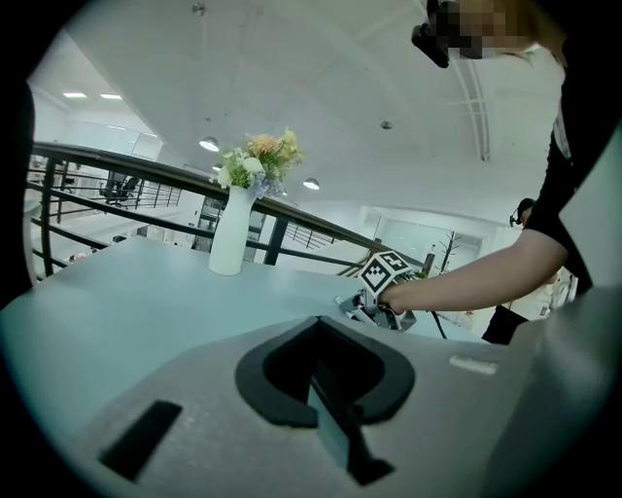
Q1. What depth would a depth sensor at the camera report for the spot at (433, 191)?
A1. ~2.56 m

Q2. Could you estimate how far the spot at (415, 160) is from the camera?
A2. ~2.83 m

Q3. When you look at this picture and think about how far things are from the camera, which would you say is nearer, the spot at (391, 183) or the spot at (193, 328)?
A3. the spot at (193, 328)

Q4. am i right that the spot at (318, 236) is further from camera than the spot at (386, 188)
(yes/no)
A4. yes

Q5. Are the camera and the spot at (360, 259) separated by more than 1 m? (yes/no)
A5. yes

Q6. Judging from the image, how far is the spot at (391, 183) from the spot at (386, 188)?
A6. ~0.18 m

